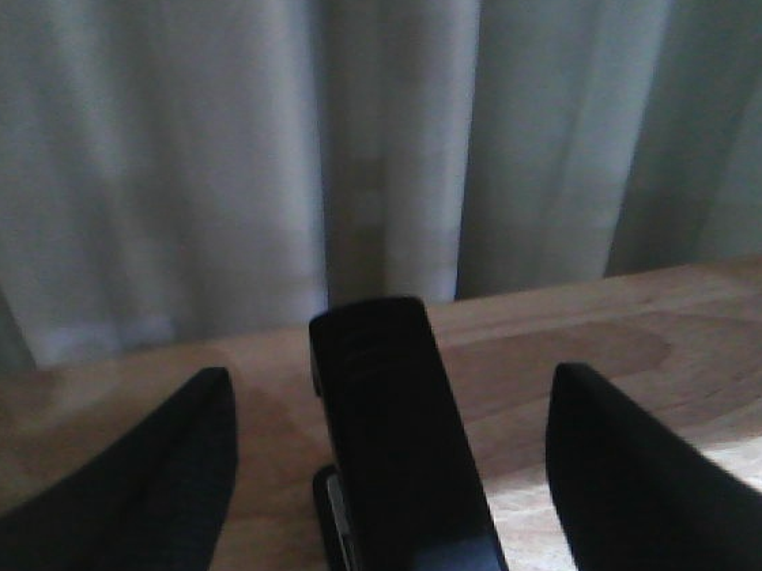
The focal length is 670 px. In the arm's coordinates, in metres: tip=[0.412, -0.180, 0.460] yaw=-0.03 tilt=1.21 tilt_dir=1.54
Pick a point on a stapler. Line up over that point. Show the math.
Stapler: pixel (399, 464)
Spot straight below the gripper: (388, 564)
Offset right in the image ≈ 0.003 m
Offset up in the image ≈ 0.023 m
Image right, in the arm's axes = (cos(yaw), sin(yaw)) = (cos(-0.03), sin(-0.03)) = (1.000, -0.030)
Image up, in the arm's axes = (-sin(yaw), cos(yaw)) = (0.030, 1.000)
Move = offset right × image right + offset up × image up = 0.003 × (1.000, -0.030) + 0.023 × (0.030, 1.000) = (0.004, 0.023) m
Goal = tip + move = (0.412, -0.180) + (0.004, 0.023) = (0.416, -0.157) m
Length of the move = √(0.004² + 0.023²) = 0.023 m
Lined up before moving (within 0.02 m)? 0.023 ≥ 0.02, so no
